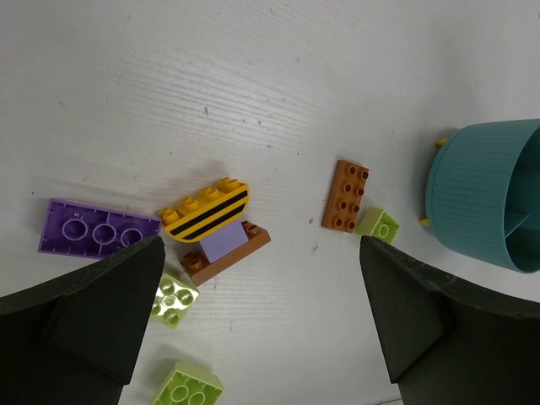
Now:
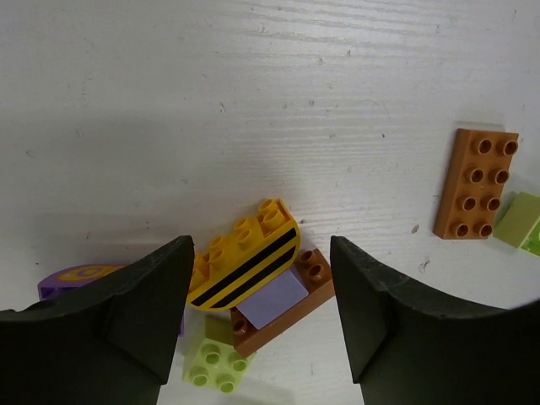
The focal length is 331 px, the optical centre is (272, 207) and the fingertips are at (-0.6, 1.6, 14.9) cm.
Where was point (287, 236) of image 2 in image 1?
[240, 196]
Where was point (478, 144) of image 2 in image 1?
[349, 169]
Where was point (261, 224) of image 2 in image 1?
[221, 189]
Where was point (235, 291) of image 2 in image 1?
[201, 229]
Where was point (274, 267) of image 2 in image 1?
[229, 215]
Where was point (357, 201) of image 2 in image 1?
[278, 193]
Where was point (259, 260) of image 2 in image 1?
[219, 209]
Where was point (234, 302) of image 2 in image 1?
[199, 237]
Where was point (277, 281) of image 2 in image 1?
[230, 226]
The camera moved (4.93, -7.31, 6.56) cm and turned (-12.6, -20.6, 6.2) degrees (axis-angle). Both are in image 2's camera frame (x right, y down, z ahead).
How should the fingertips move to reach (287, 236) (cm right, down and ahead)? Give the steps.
Same point in image 1: (240, 196)
Lens distortion: small
Corrected for the turn = (240, 196) rotated by (12.6, 20.6, -6.2) degrees = (357, 116)
Parallax in y = 116 - 236 = -120 px
Pixels from centre = 116 - 207 = -91 px
Depth = (focal length × move down - pixels from centre × move ahead) / parallax = (331 × (-7.31) - (-91) × 6.56) / (-120) = (-2419.61 - (-596.96)) / (-120) = -1822.65 / (-120) = 15.2 cm
Right of the camera = (x - centre x) × depth / focal length = (287 - 272) × 15.2 / 331 = 0.7 cm
Down from the camera = (y - centre y) × depth / focal length = (236 - 207) × 15.2 / 331 = 1.3 cm
From the fingertips = (right, down, depth) - fingertips = (0.7, 1.3, 15.2) - (-0.6, 1.6, 14.9) = (1.3, -0.3, 0.3) cm
Between the fingers? yes
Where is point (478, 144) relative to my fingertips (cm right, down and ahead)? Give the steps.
Same point in image 1: (349, 169)
Lens distortion: small
Corrected for the turn = (349, 169) rotated by (12.6, 20.6, -6.2) degrees = (492, 60)
Parallax in y = 60 - 144 = -84 px
Pixels from centre = 60 - 207 = -147 px
Depth = (focal length × move down - pixels from centre × move ahead) / parallax = (331 × (-7.31) - (-147) × 6.56) / (-84) = (-2419.61 - (-964.32)) / (-84) = -1455.29 / (-84) = 17.3 cm
Right of the camera ≈ 10.9 cm
Down from the camera ≈ -3.3 cm
From the fingertips = (right, down, depth) - fingertips = (10.9, -3.3, 17.3) - (-0.6, 1.6, 14.9) = (11.5, -4.9, 2.4) cm
Between the fingers? no
